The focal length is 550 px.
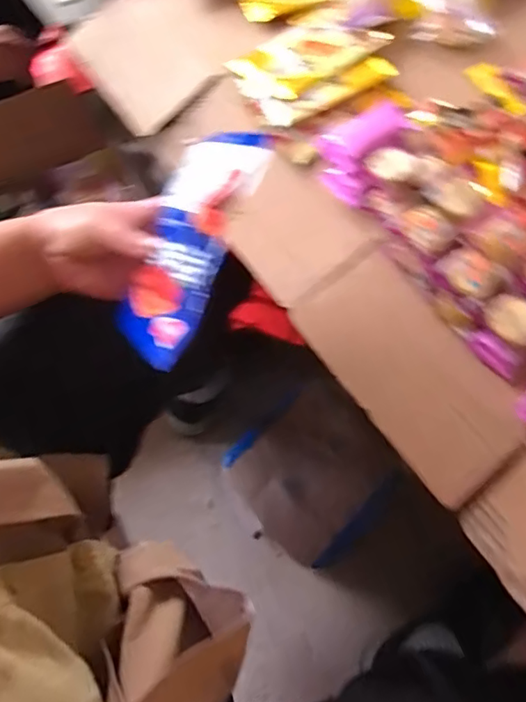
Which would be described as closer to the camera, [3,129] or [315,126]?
[315,126]

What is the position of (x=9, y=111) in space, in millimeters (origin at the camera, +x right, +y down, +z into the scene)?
(-515, -506, 1100)

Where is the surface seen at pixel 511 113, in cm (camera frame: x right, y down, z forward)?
(26.1, -25.1, 51.8)

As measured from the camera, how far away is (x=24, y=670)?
12.18 inches

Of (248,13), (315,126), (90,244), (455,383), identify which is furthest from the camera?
(248,13)

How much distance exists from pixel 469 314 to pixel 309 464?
369 millimetres

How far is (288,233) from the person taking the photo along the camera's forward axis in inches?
22.76

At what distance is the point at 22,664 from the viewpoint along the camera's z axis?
12.23 inches

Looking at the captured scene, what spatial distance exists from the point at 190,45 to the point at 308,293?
379 mm

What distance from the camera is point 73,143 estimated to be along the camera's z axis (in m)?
1.173

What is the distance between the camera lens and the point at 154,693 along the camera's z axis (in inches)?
13.49

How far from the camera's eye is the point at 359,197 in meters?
0.521

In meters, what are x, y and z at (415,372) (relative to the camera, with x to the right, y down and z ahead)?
(0.142, 0.012, 0.500)

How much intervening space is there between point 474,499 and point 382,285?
20.0 centimetres

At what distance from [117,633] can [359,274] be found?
337mm

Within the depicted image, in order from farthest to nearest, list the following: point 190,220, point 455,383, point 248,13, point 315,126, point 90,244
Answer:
1. point 248,13
2. point 315,126
3. point 455,383
4. point 90,244
5. point 190,220

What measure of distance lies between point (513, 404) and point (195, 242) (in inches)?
11.83

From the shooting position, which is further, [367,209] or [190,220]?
[367,209]

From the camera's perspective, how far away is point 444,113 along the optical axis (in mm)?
544

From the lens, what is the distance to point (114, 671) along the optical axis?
0.378m

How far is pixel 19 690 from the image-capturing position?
30.2 centimetres

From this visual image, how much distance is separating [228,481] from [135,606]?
40.1 centimetres
